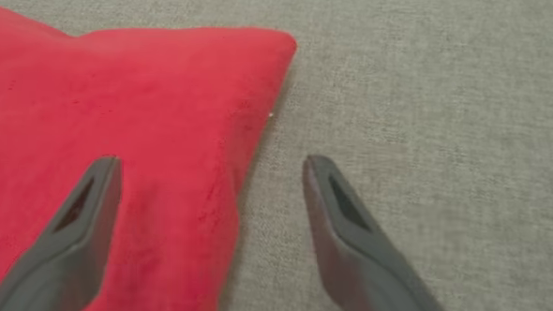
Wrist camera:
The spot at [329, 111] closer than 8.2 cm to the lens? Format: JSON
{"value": false}
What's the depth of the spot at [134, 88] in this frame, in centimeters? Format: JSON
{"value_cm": 14.9}
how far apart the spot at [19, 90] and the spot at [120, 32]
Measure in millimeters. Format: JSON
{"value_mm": 44}
